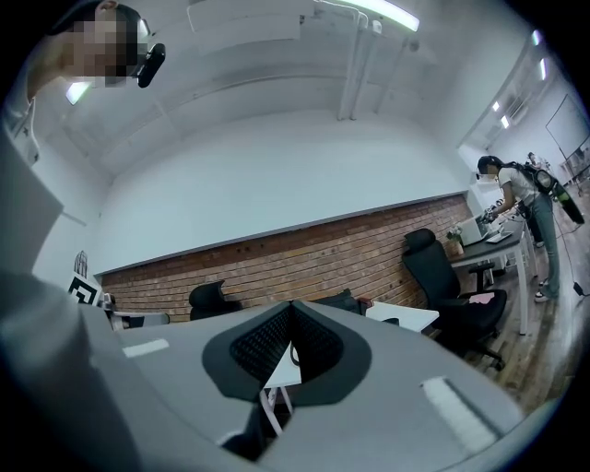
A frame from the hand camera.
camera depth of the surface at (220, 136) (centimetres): 136
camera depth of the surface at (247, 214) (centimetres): 101
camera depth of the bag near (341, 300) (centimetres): 61
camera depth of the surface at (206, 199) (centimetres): 106
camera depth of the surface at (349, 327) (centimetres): 6
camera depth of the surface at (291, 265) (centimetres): 102
